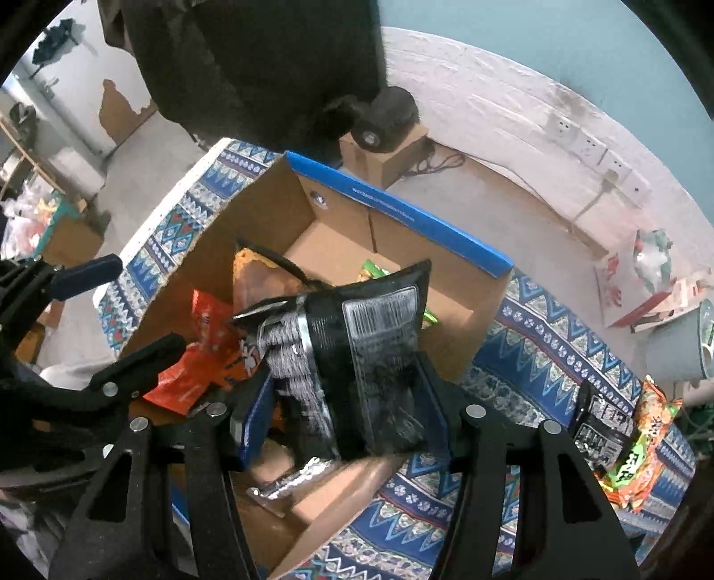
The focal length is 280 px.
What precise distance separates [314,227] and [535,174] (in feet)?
2.32

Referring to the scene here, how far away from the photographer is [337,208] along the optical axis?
0.893 feet

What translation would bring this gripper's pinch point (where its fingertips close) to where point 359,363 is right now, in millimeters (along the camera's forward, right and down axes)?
(-39, 4, -12)

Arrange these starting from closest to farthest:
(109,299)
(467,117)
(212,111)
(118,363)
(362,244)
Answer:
(118,363), (362,244), (109,299), (212,111), (467,117)

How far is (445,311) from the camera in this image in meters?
0.27

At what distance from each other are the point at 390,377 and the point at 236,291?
0.512ft

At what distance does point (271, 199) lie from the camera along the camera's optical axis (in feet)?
0.85

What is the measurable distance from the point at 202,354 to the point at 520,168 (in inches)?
34.57

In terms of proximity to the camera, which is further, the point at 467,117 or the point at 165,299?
the point at 467,117

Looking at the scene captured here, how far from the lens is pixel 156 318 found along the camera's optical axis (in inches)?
8.16

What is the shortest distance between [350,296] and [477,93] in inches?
30.37

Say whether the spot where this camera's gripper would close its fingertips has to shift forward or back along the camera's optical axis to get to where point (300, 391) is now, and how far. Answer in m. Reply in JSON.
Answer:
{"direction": "back", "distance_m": 0.038}

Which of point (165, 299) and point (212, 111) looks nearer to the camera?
point (165, 299)

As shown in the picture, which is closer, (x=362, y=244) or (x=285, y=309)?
(x=285, y=309)

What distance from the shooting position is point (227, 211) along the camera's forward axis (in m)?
0.23

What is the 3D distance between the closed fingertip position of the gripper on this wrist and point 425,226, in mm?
121

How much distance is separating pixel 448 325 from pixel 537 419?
0.14 m

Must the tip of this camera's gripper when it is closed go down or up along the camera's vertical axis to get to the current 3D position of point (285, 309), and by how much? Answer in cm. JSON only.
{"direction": "up", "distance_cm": 2.9}

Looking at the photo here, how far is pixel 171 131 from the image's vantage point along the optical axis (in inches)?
49.76

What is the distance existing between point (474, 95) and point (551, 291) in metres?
0.57

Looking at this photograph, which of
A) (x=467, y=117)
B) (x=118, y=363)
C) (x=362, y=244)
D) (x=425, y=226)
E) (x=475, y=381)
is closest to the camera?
(x=118, y=363)

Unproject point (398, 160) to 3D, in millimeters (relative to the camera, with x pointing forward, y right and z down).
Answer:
(732, 154, -374)

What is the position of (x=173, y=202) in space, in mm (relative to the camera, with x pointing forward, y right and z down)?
(395, -298, -150)

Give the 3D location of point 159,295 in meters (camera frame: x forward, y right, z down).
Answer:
(0.201, -0.163, 0.006)

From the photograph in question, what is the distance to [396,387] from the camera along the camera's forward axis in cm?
9.3

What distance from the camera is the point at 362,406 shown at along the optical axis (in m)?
0.09

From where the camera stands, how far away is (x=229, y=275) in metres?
0.26
